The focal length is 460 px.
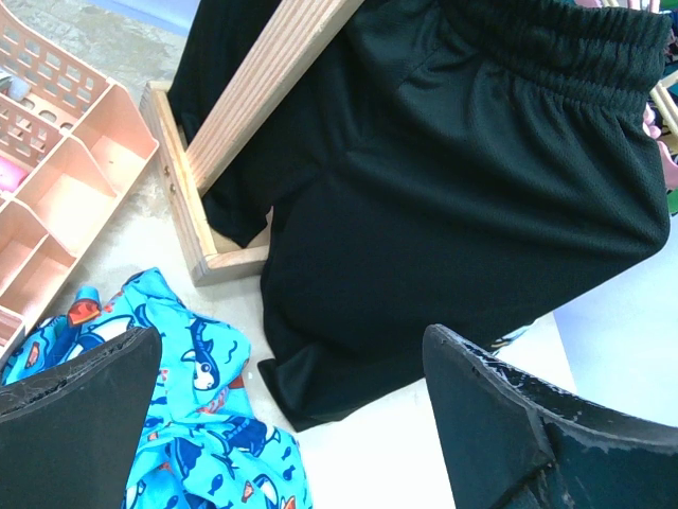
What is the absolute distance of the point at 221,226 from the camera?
0.524 metres

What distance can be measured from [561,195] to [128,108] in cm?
41.4

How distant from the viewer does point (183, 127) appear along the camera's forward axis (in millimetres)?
508

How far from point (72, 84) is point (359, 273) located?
0.347 m

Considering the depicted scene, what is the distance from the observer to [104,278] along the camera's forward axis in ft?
1.453

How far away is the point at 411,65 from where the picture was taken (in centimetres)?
27.8

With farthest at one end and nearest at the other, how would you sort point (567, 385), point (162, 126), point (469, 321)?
point (567, 385) > point (162, 126) > point (469, 321)

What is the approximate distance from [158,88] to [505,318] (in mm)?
436

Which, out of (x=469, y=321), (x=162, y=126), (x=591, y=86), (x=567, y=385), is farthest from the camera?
(x=567, y=385)

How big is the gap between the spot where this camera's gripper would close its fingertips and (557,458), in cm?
9.1

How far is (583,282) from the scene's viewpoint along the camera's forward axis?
0.912ft

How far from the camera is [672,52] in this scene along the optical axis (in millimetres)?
435

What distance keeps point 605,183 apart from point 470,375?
0.612ft

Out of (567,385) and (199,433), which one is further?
(567,385)

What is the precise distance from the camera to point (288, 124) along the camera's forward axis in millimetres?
385

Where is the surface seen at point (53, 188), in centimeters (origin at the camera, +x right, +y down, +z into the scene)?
(-27.7, -6.4, 42.4)

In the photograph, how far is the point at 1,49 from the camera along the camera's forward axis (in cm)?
42.5

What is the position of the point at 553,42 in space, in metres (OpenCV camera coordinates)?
(0.105, -0.103, 0.228)

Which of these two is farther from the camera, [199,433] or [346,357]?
[346,357]

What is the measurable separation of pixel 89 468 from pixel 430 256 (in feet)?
0.897

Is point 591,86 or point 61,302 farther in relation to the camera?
point 61,302

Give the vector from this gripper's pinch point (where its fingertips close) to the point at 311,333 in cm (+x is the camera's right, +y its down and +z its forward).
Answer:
(-1.3, 5.6, 32.5)

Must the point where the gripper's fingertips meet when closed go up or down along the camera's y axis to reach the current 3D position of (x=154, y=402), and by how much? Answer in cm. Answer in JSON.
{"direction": "down", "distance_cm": 9.5}

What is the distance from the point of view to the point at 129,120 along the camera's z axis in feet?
1.544

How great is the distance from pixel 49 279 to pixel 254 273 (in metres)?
0.212

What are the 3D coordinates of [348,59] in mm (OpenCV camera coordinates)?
(6, -137, 322)

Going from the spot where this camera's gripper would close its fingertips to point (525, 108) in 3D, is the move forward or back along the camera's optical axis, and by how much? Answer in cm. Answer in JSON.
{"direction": "forward", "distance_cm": 10.4}
